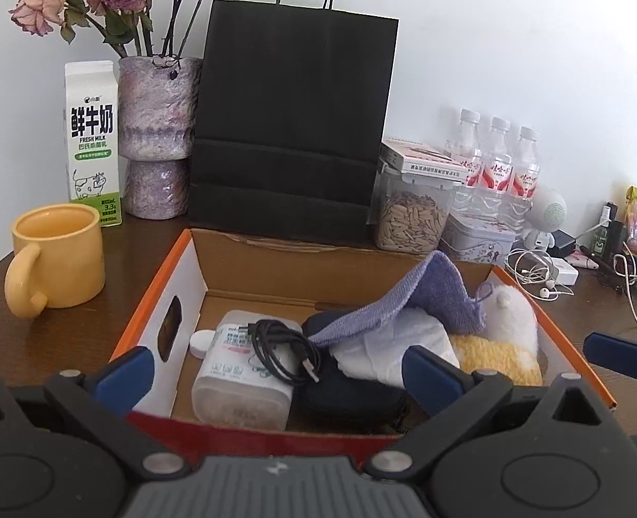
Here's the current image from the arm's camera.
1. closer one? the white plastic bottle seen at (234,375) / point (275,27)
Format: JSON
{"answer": "white plastic bottle seen at (234,375)"}
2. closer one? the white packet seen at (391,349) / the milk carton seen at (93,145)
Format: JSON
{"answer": "white packet"}
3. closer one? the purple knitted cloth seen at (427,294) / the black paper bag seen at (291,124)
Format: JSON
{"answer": "purple knitted cloth"}
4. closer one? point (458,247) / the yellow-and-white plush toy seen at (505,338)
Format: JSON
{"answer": "yellow-and-white plush toy seen at (505,338)"}
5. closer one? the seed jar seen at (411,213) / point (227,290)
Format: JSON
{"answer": "point (227,290)"}
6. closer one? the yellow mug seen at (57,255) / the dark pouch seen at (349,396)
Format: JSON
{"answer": "dark pouch"}
